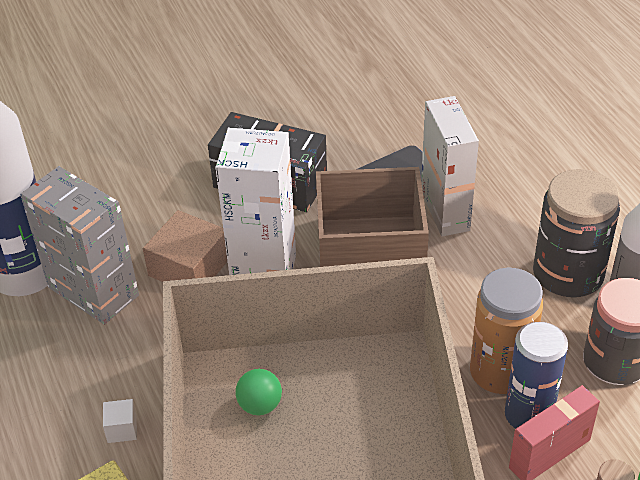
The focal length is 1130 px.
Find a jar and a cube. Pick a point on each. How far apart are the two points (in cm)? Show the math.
Jar: at (576, 232), depth ≈ 128.5 cm
Cube: at (119, 421), depth ≈ 122.5 cm
Difference in the image plane ≈ 54.7 cm
Depth difference = 128.5 − 122.5 = 6.0 cm
Total distance = √(difference in the image plane² + depth difference²) = √(54.7² + 6.0²) = 55.0 cm
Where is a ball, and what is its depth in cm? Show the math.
Location: (258, 392)
Edges: (235, 392), (281, 392)
Apparent size = 281 − 235 = 46 px
Actual size ≈ 5.0 cm
Depth = focal length × actual size / apparent size = 1130 × 5.0 / 46 = 122.8 cm
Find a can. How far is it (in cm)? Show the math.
Location: (535, 371)
Edges: (510, 372), (560, 380)
Apparent size = √((560 − 510)² + (380 − 372)²) = 51 px
Actual size ≈ 5.2 cm
Depth = focal length × actual size / apparent size = 1130 × 5.2 / 51 = 115.2 cm
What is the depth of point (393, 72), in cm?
168.6
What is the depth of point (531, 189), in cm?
150.4
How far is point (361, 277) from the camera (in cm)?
126.1
